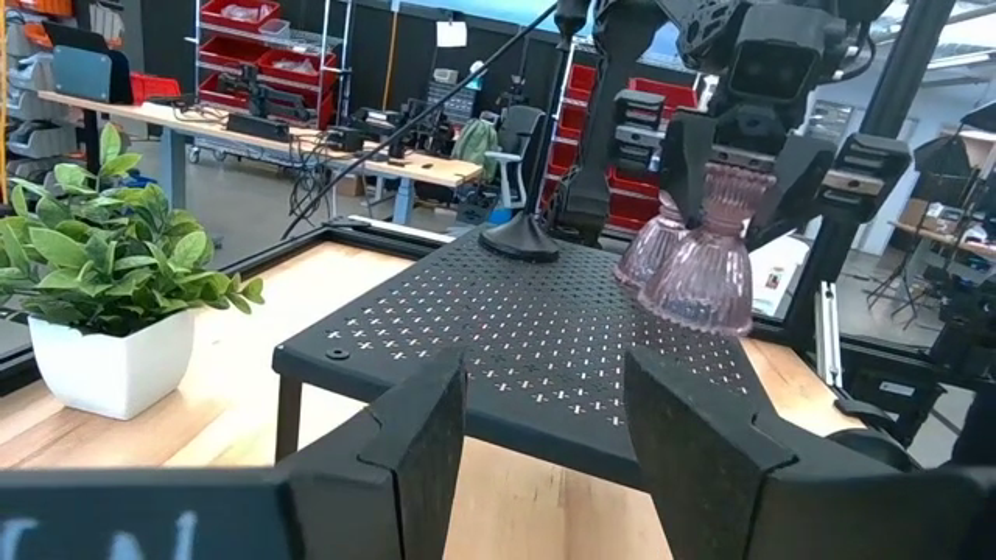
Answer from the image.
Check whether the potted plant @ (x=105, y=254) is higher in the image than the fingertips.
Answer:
yes
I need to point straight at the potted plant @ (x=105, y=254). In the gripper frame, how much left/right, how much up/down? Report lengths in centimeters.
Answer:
left 23.8 cm and down 2.5 cm
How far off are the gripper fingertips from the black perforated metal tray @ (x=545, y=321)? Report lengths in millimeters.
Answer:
182 mm
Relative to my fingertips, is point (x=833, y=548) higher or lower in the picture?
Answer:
lower
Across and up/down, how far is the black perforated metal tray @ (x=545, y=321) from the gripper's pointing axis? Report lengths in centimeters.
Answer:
right 1.4 cm and down 6.3 cm
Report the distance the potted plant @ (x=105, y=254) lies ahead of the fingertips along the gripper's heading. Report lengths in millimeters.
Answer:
176 mm
